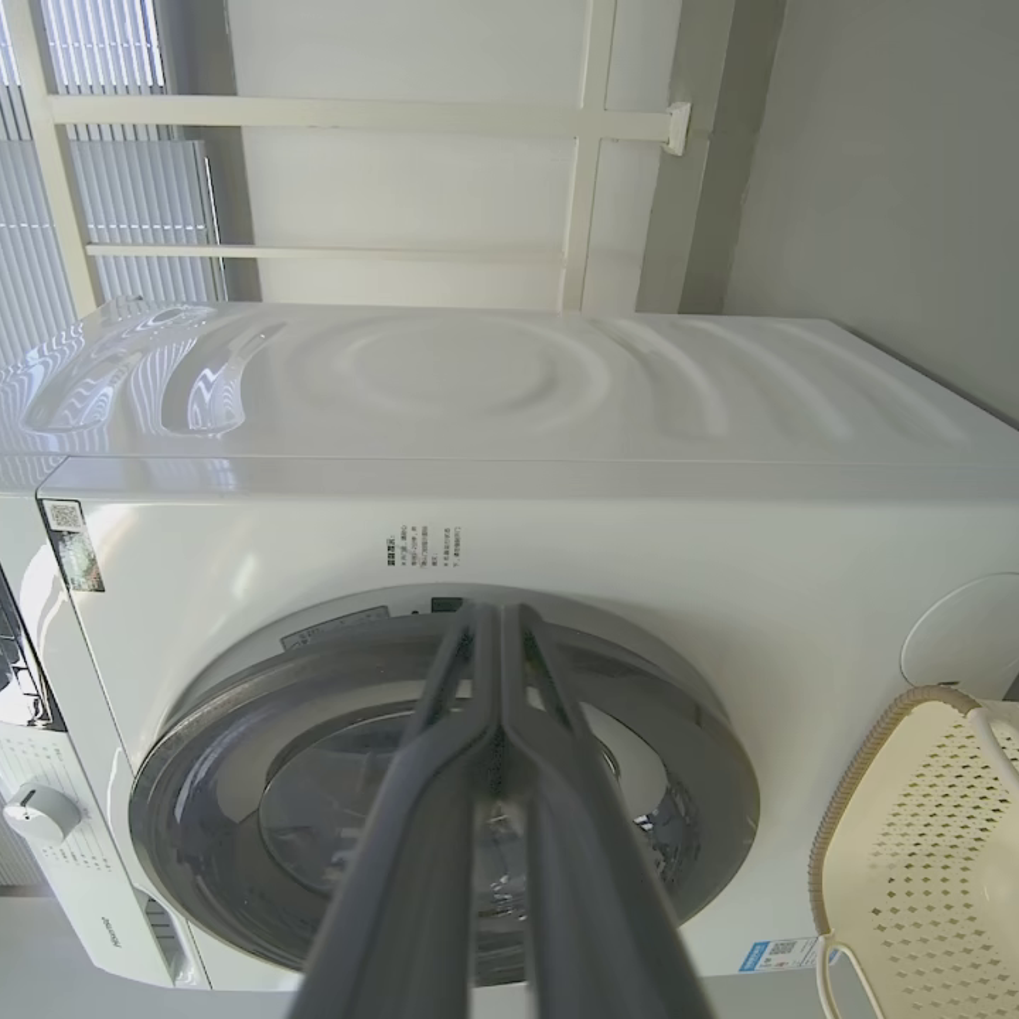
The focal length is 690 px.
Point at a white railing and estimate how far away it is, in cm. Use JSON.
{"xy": [582, 122], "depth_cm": 98.0}
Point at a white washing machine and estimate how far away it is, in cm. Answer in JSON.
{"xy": [191, 528], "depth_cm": 39.9}
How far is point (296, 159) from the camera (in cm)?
102.9
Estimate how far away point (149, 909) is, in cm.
59.6
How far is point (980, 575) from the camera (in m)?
0.434
